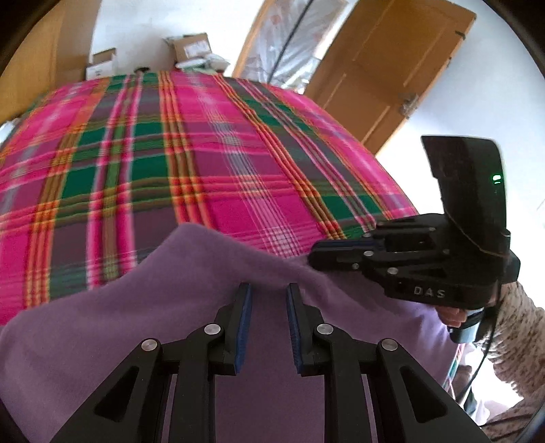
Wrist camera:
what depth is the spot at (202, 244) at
Approximately 0.124 m.

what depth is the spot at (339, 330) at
Approximately 0.077 m.

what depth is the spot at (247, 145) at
Approximately 0.248 m.

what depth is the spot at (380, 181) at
Approximately 0.362 m.

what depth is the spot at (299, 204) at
Approximately 0.218 m.

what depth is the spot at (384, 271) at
Approximately 0.119 m.

